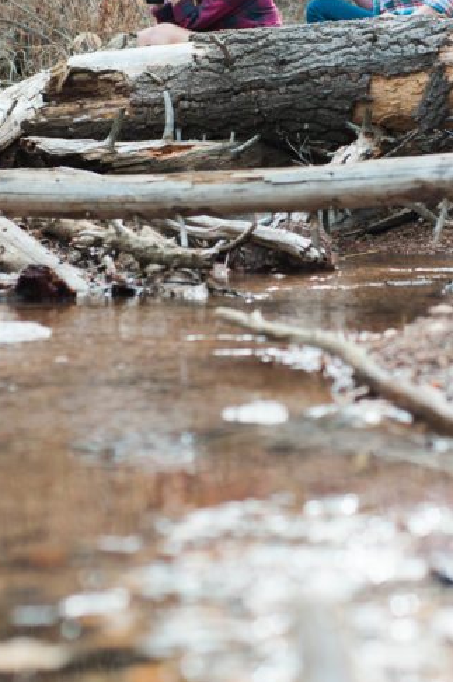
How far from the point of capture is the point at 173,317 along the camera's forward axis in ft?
16.1

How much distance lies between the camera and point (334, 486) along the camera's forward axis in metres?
2.59

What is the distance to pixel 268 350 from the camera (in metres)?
4.12

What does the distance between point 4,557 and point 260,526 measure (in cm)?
47

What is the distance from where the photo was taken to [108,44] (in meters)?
8.31

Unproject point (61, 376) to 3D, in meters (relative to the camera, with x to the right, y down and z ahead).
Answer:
(-0.50, 0.10, 3.78)

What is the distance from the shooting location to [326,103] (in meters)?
6.86

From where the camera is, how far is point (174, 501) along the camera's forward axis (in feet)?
8.36

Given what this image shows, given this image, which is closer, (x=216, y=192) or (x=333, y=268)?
(x=216, y=192)

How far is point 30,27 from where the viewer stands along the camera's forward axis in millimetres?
8673

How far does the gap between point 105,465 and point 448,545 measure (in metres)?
0.89

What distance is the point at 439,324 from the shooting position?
3893 mm

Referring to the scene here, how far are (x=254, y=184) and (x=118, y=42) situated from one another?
11.4ft

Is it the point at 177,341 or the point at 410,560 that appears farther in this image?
the point at 177,341

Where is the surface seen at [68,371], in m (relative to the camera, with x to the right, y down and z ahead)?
(-0.49, 0.09, 3.87)

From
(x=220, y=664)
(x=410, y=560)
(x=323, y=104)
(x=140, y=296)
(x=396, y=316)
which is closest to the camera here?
(x=220, y=664)

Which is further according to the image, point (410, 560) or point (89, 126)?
point (89, 126)

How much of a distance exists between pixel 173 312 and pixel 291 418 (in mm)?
1990

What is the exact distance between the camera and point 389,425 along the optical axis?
3.04 m

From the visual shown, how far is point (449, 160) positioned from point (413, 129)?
81.9 inches

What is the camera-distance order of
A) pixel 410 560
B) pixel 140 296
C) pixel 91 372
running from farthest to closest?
1. pixel 140 296
2. pixel 91 372
3. pixel 410 560

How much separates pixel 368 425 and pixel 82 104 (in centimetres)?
457

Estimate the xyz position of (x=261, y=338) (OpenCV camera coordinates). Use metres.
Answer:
(0.12, -0.01, 4.34)
